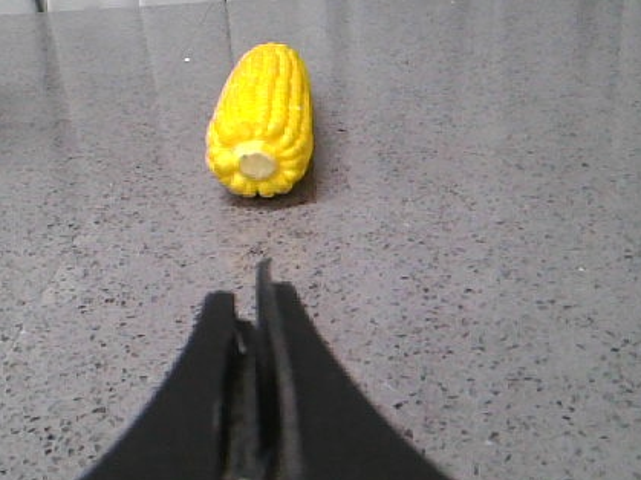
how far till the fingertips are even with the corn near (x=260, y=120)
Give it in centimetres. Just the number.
23.1

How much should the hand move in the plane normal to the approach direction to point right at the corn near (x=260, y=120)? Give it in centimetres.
right 0.6 and down 4.2

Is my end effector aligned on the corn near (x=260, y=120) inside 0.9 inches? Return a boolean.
False

